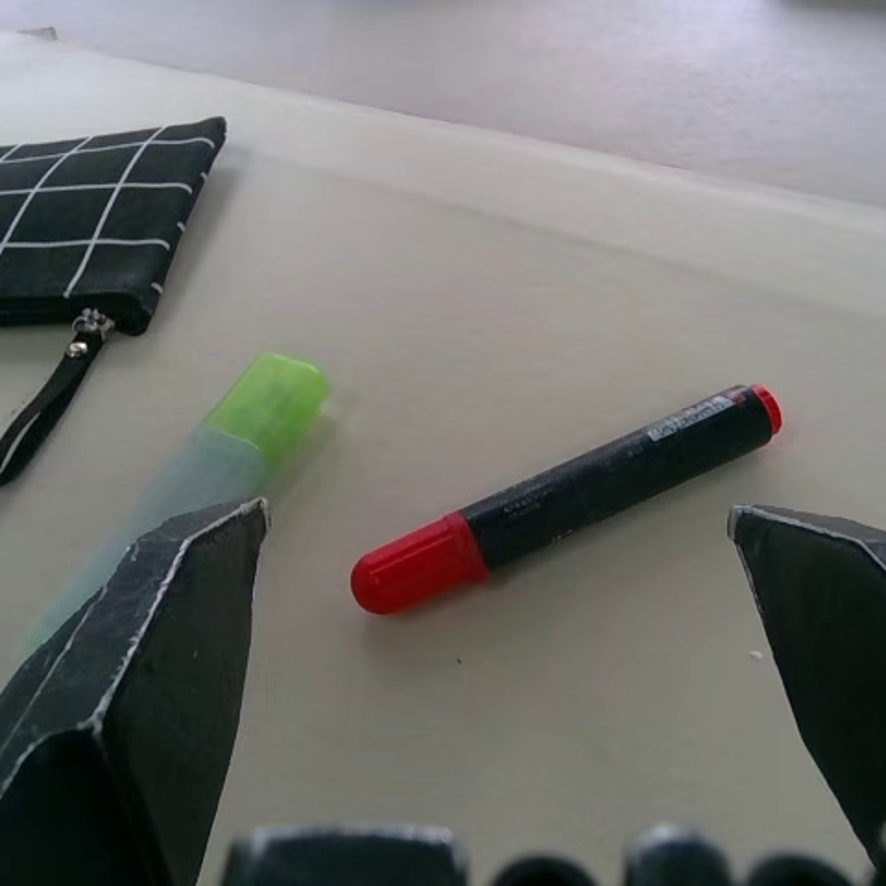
1. How wide does the red marker @ (451, 552) measure (millimeters)? Roughly is fine. Leave out the unit.
16
2. Depth estimate for the pale green highlighter @ (266, 410), please. In millimeters, please. Roughly is fine. Leave out the unit.
217
3. Please tell me the depth of the red marker @ (451, 552) as seen from the camera. In millimeters, please. Roughly is fine. Leave out the unit.
177
4. I need the length of the red marker @ (451, 552). In millimeters, please. Roughly is fine. Leave out the unit.
118
5. If you stretched a string from the red marker @ (451, 552) straight to the pale green highlighter @ (266, 410), how long would it be (millimeters)? Roughly is fine. Leave out the unit.
77
